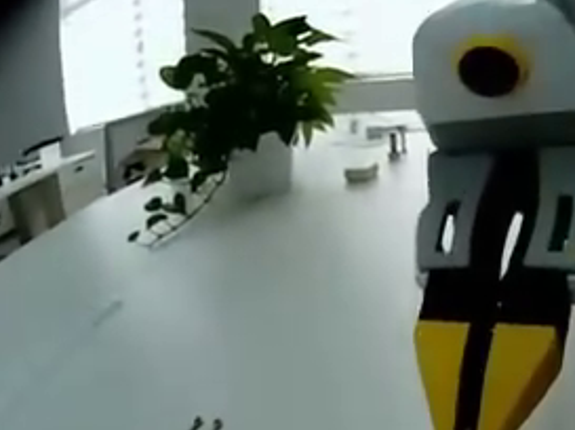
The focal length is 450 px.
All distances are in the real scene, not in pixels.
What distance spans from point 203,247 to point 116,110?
3320mm

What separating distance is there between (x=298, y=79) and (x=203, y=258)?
378 mm

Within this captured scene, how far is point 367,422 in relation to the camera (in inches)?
11.38

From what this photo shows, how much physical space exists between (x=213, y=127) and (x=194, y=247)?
0.245 meters

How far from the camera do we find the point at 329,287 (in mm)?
494

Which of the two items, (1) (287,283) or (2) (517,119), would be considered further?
(1) (287,283)

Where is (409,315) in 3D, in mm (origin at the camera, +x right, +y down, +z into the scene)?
(114, 95, 405)

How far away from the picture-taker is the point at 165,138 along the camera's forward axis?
820mm

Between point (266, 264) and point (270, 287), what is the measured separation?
6.8 centimetres

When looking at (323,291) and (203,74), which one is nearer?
(323,291)

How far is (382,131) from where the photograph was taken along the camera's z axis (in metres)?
1.354

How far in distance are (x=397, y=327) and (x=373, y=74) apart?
2.248m

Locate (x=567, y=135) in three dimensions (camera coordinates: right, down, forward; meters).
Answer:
(0.106, -0.034, 0.148)

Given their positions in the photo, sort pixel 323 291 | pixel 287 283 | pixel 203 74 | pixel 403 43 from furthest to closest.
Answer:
pixel 403 43, pixel 203 74, pixel 287 283, pixel 323 291

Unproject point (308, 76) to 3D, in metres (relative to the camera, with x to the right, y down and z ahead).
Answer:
(0.027, -0.253, 0.807)

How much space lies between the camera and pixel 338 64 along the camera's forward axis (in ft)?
8.222

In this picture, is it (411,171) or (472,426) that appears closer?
(472,426)

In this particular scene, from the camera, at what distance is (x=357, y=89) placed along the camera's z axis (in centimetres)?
245.8

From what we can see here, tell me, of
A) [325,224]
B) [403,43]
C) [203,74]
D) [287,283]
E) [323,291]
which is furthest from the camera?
[403,43]

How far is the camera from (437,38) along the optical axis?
0.148 m

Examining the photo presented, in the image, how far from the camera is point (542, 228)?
140 mm

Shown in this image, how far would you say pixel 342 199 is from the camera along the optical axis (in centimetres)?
79.9

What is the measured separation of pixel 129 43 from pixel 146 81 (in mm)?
385
